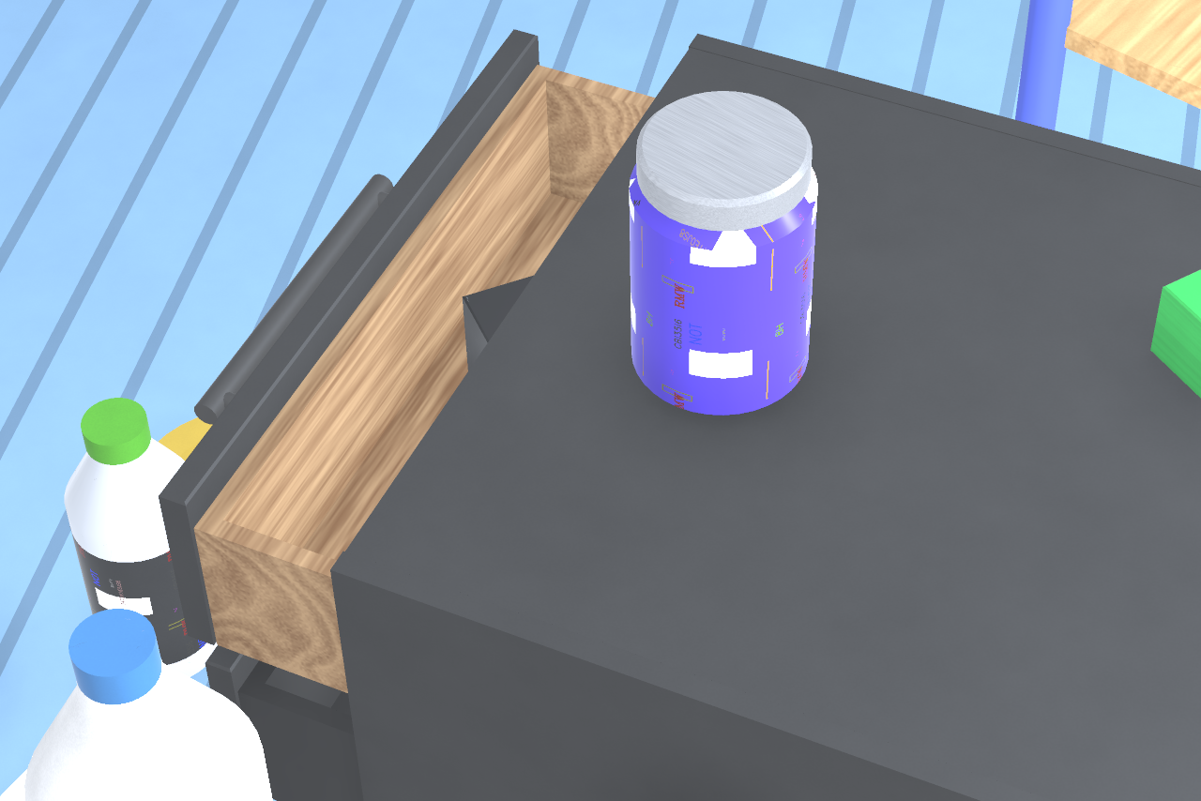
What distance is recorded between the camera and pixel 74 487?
1210mm

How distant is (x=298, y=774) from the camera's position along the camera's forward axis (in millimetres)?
1079

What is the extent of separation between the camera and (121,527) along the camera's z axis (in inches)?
47.23

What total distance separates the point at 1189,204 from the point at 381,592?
1.221 feet

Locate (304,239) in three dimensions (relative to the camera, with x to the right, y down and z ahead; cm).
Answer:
(-17.0, -9.2, 150.0)

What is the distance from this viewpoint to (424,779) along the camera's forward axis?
1005 millimetres

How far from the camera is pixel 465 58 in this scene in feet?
5.284

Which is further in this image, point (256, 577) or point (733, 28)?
point (733, 28)

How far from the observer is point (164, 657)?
4.153 ft

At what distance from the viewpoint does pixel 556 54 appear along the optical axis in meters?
1.611

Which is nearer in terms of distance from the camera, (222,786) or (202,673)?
(222,786)

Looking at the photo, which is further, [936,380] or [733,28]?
[733,28]

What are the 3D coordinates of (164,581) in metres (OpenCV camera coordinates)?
(-0.205, 0.085, 1.229)

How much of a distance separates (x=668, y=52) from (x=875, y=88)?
1.684 ft

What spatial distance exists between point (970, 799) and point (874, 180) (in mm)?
305

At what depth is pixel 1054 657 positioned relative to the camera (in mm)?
900

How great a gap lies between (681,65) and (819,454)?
0.232m
